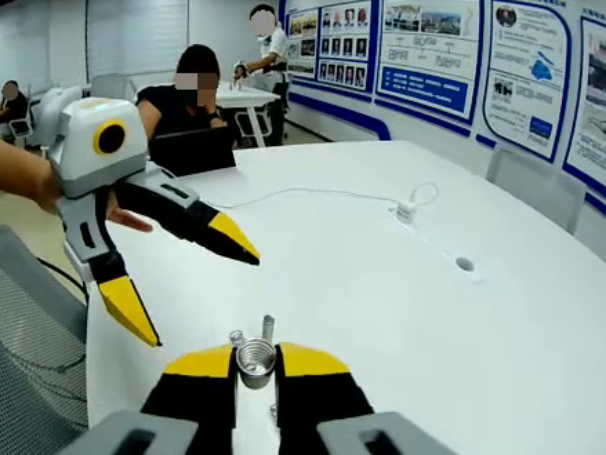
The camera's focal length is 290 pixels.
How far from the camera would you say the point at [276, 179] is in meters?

0.70

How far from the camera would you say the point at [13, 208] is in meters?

1.72

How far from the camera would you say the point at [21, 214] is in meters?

1.68

